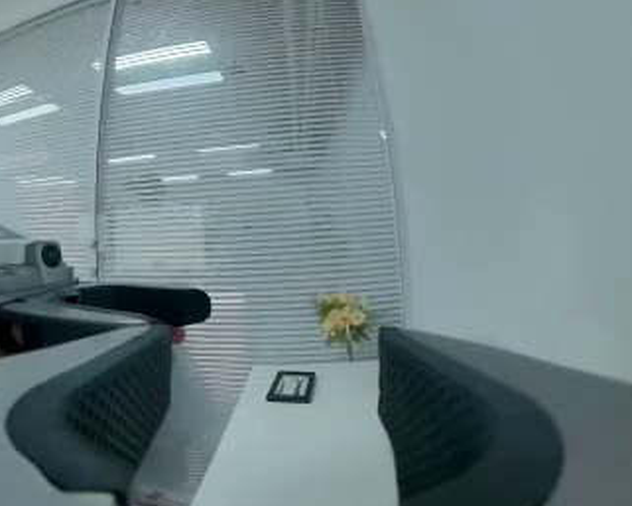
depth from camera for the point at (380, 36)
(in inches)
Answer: 38.3
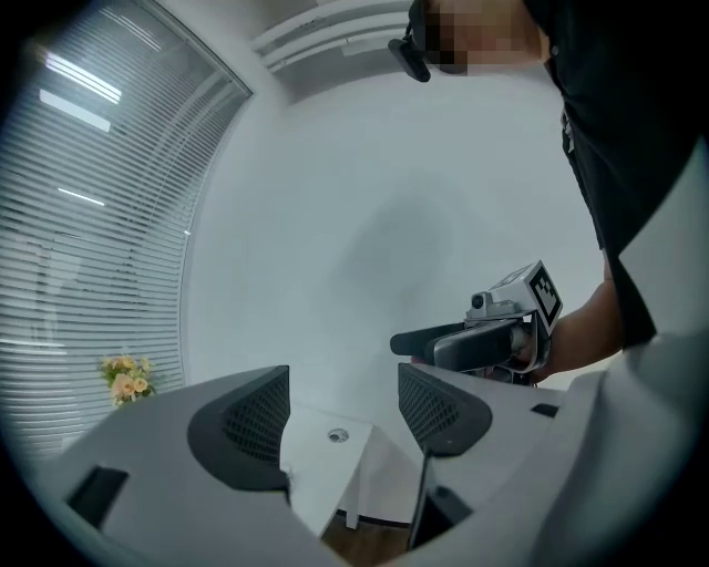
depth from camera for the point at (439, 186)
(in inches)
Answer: 21.1
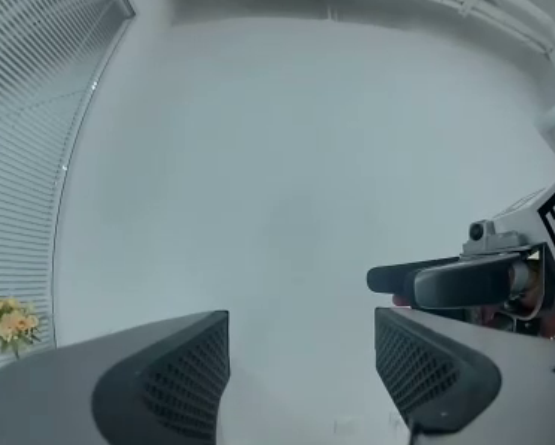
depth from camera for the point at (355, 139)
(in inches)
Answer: 42.8
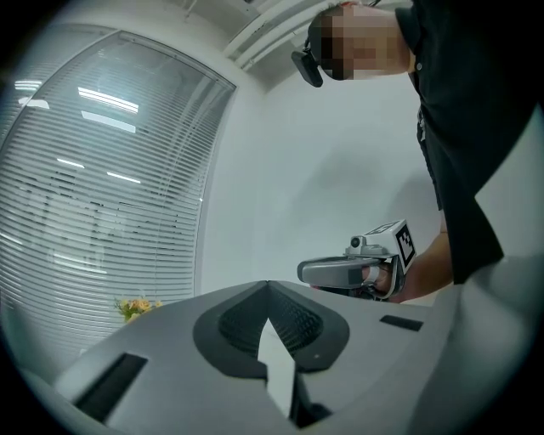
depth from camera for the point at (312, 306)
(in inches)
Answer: 2.5
